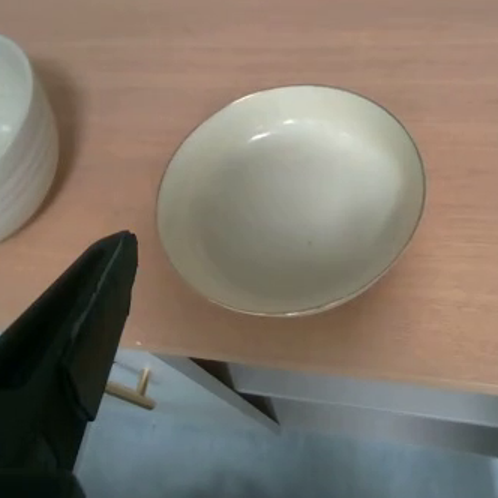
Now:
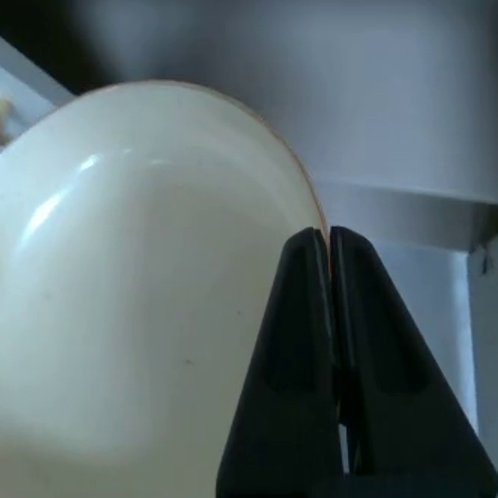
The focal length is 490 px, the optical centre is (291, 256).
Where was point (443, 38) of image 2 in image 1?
hidden
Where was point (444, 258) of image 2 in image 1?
[484, 463]
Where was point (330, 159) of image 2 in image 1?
[389, 396]
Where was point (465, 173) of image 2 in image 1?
out of view
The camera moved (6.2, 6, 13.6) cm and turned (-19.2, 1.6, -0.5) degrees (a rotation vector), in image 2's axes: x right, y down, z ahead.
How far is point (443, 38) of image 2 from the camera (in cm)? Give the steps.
Match in image 1: hidden, so can't triangulate
Depth by eye: about 45.5 cm
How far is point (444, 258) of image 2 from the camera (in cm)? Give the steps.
Match in image 1: (484, 463)
Lens distortion: small
With the camera's turn undone = (484, 463) rotated by (19.2, -1.6, 0.5) degrees = (453, 288)
Parallax in y = 288 - 258 = 30 px
Pixels from centre = 288 - 256 = 32 px
Depth = (focal length * move down - pixels from centre * move ahead) / parallax = (490 * 6 - 32 * 13.6) / 30 = (2940 - 435.2) / 30 = 2504.8 / 30 = 83.5 cm
